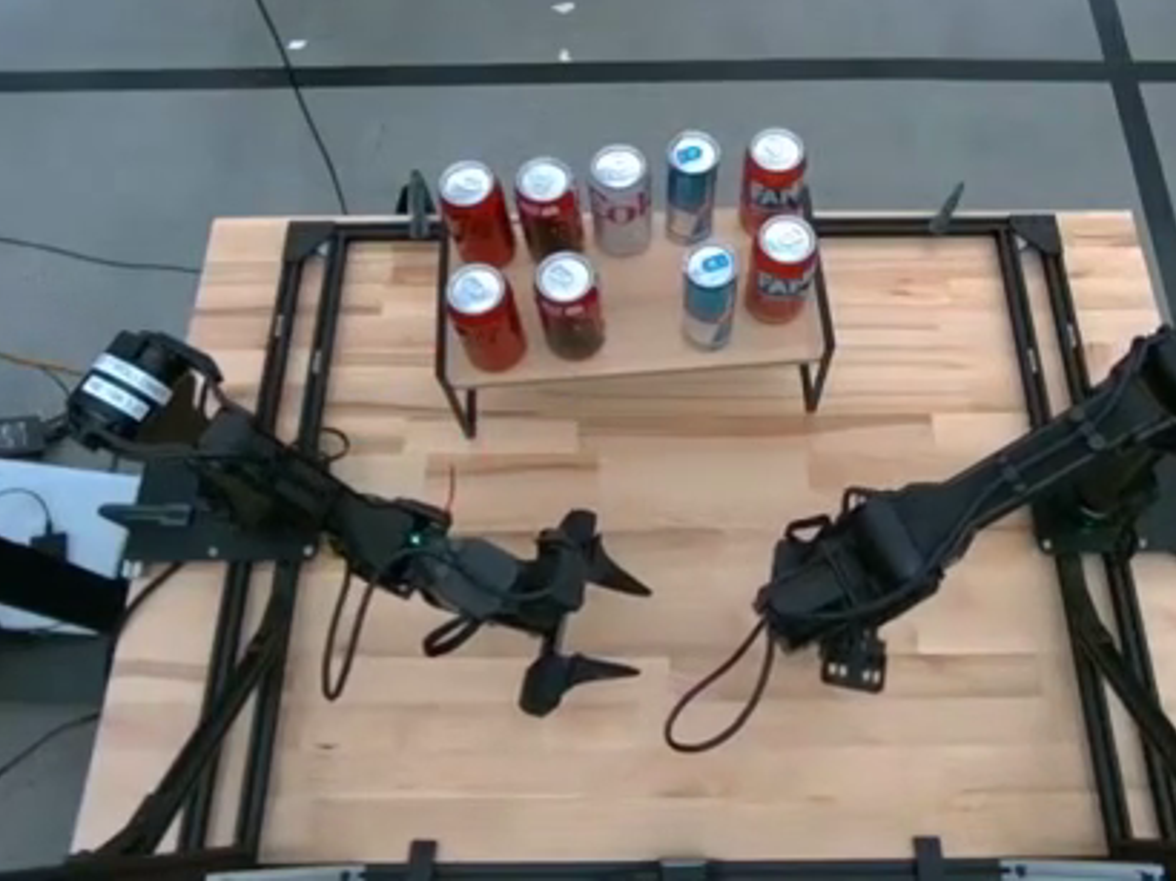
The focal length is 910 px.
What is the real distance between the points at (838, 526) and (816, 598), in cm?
5.8
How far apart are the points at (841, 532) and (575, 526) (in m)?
0.273
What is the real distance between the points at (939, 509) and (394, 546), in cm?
45.7
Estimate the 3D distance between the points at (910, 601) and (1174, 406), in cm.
24.4
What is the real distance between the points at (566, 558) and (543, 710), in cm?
13.6
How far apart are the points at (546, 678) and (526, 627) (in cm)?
5.7
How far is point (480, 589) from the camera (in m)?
0.740
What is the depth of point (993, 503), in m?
0.652
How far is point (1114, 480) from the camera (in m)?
0.879
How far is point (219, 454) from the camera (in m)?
0.674
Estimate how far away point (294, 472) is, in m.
0.721
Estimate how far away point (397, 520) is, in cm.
79.6
